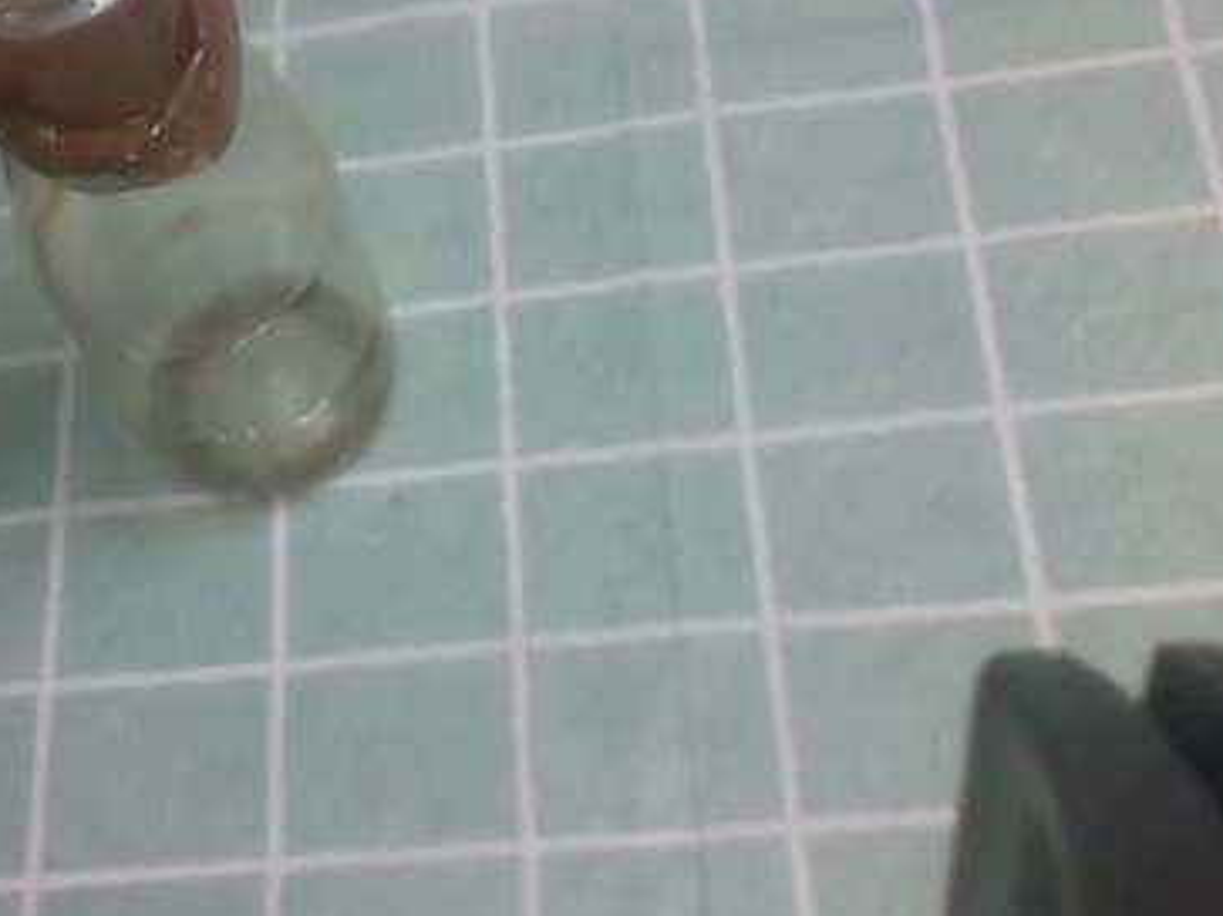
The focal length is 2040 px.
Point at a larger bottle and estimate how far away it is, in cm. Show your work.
Location: (183, 217)
Opposite edges: (10, 181), (257, 58)
Apparent size = sqrt((257 - 10)**2 + (181 - 58)**2) = 276 px
Physical size ~ 4.6 cm
Distance from the camera = focal length * physical size / apparent size = 2040 * 4.6 / 276 = 34.0 cm
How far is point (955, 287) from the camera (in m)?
0.42
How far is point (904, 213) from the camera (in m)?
0.43
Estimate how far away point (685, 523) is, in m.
0.41
